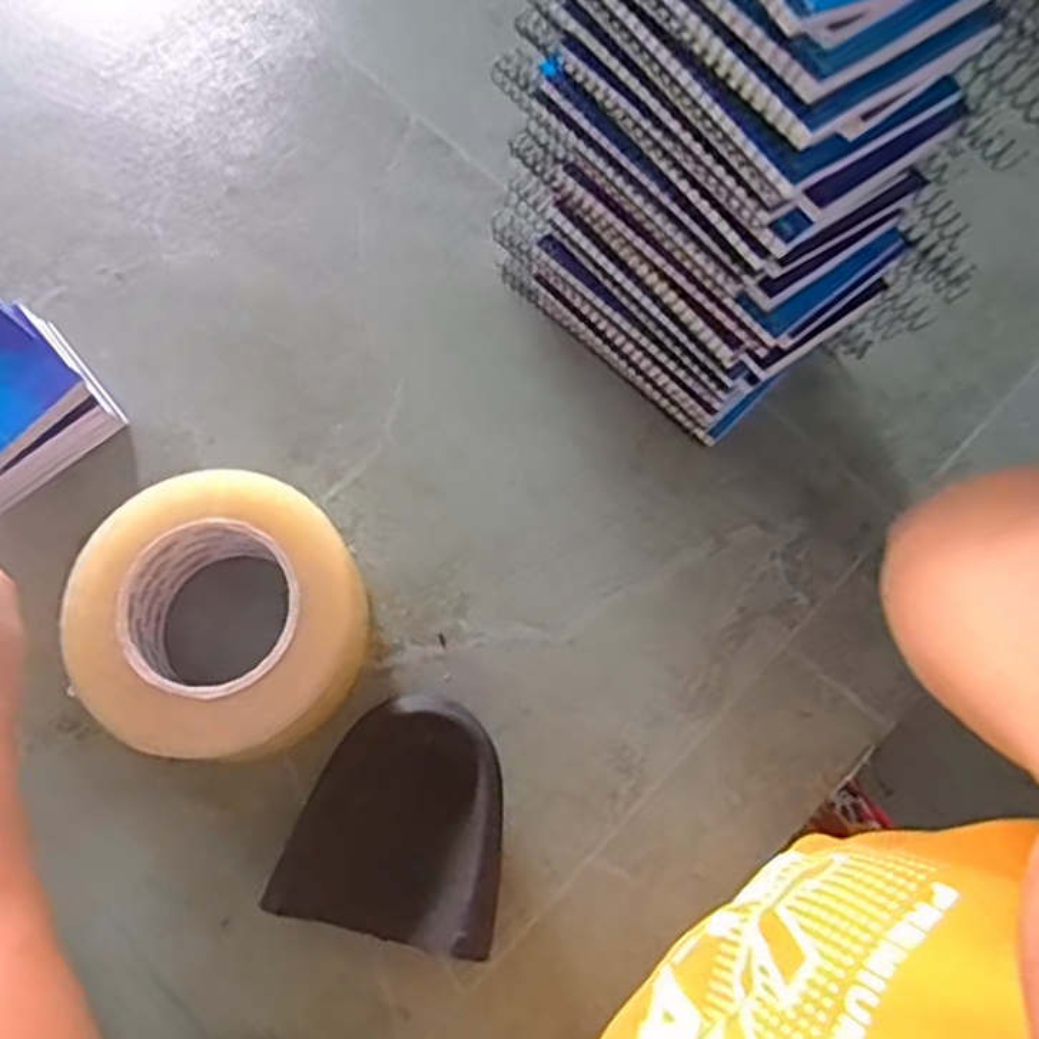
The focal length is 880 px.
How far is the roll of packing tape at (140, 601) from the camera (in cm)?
41.3
